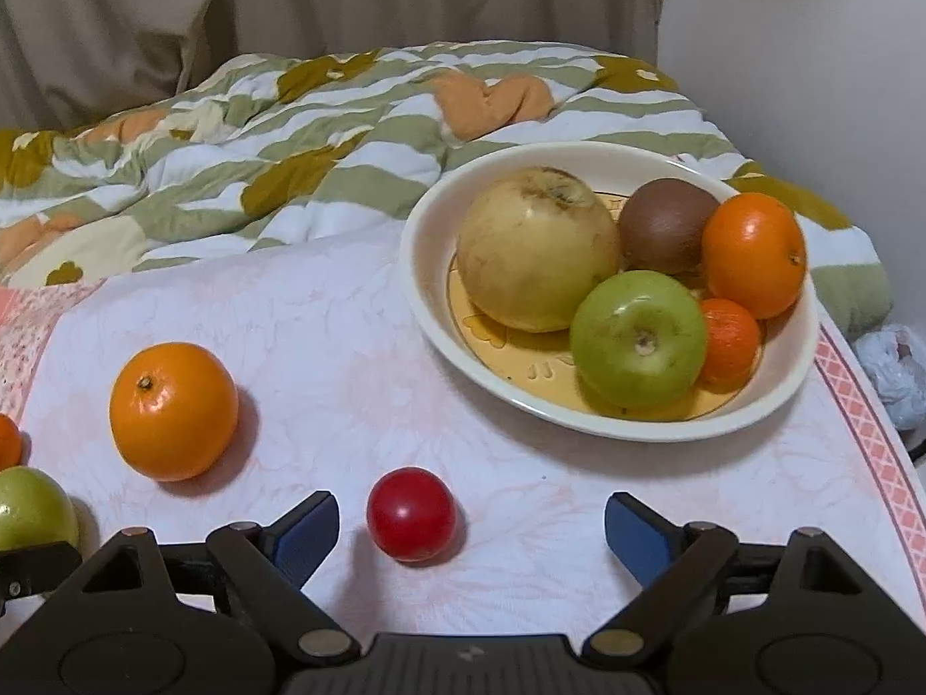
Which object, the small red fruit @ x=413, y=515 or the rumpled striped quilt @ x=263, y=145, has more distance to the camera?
the rumpled striped quilt
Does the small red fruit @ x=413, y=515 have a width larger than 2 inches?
no
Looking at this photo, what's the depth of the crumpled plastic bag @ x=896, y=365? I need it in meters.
approx. 0.517 meters
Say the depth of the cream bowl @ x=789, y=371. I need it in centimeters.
approx. 17.1 centimeters
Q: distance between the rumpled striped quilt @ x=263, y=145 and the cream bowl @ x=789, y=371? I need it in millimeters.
approx. 828 millimeters
